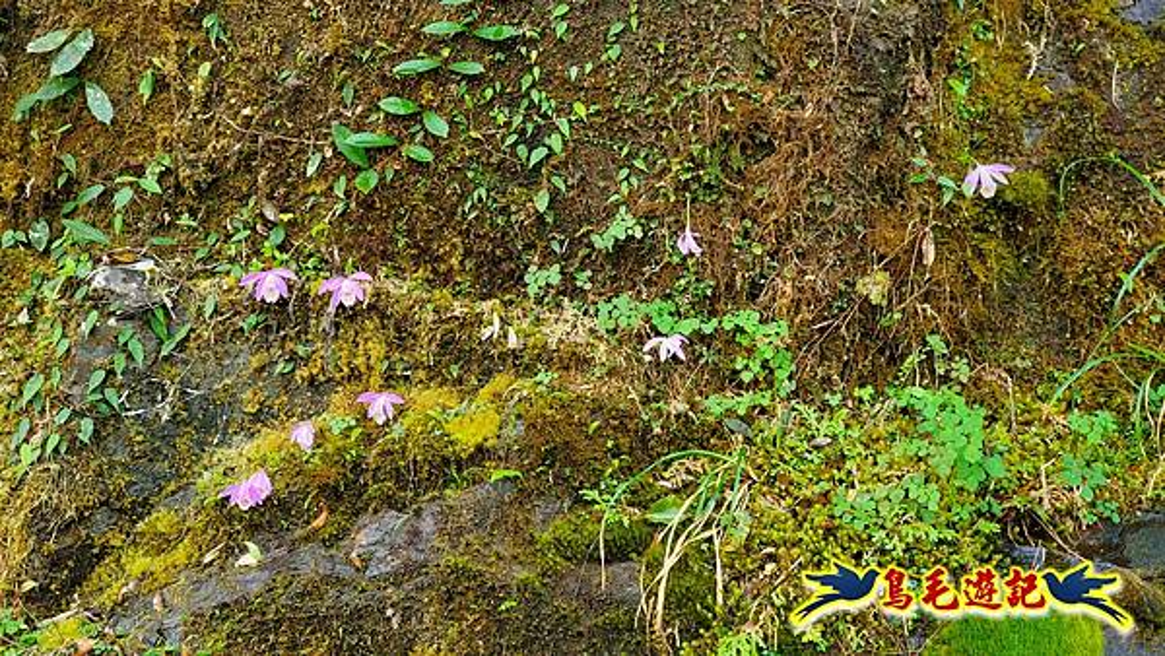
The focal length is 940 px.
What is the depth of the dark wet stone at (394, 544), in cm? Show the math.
Edge pixels: (349, 550), (437, 533)
True size ≈ 31.7 cm
Size in pixels = √((437 − 349)² + (550 − 533)²) = 90 px
Distance from the camera = focal length × true size ÷ size in pixels = 940 × 31.7 ÷ 90 = 331.1 cm
